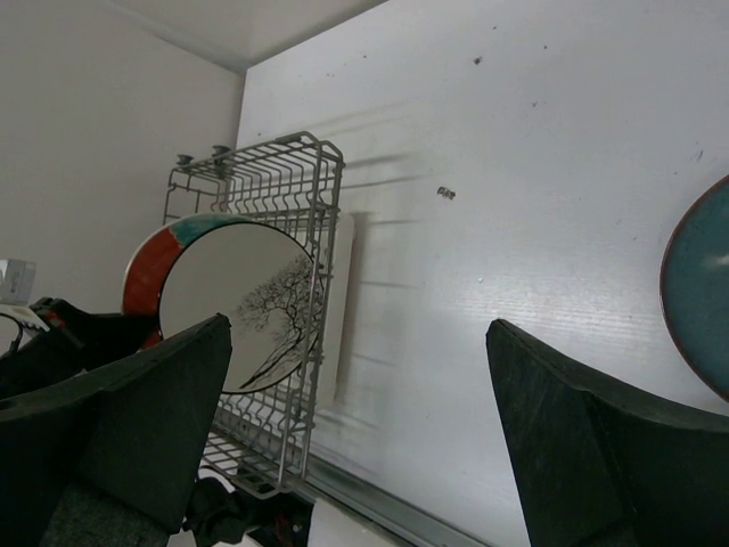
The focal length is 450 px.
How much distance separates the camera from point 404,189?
610 millimetres

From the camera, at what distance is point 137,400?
92 mm

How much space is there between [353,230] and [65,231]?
49.9cm

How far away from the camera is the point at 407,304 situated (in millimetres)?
583

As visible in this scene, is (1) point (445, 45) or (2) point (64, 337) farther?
(1) point (445, 45)

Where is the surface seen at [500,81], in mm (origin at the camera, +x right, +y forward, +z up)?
(150, 529, 225)

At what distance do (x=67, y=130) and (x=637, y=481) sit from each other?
35.77 inches

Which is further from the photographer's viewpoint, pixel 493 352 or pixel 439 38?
pixel 439 38

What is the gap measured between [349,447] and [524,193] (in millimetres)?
410

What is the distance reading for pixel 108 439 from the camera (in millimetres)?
82

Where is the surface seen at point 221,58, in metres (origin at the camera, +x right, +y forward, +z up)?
(-0.313, 0.908, 0.433)

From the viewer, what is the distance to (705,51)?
1.284ft

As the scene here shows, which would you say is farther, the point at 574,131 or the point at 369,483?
the point at 369,483

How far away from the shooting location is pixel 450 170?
1.845ft

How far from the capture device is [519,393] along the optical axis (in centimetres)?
11.5

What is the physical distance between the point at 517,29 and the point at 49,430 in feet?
1.94

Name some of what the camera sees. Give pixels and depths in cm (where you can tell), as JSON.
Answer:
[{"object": "cream plate", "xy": [245, 301], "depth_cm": 55.9}, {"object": "rack", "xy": [308, 172]}]

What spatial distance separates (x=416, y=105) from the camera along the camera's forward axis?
24.16 inches
